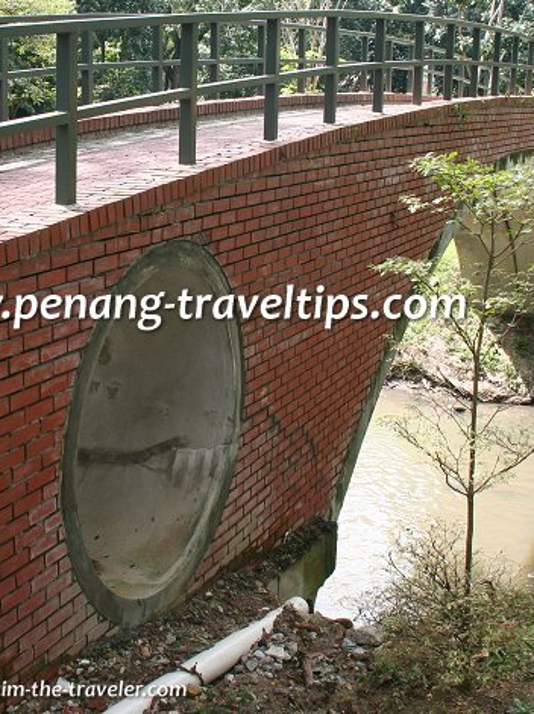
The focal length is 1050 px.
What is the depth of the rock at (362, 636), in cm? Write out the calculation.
Endpoints: (346, 636), (382, 636)
Real size ≈ 22.2 cm
Size in the image = 382 − 346 = 36 px
Distance = focal length × real size ÷ size in the image = 1050 × 22.2 ÷ 36 = 647.5 cm
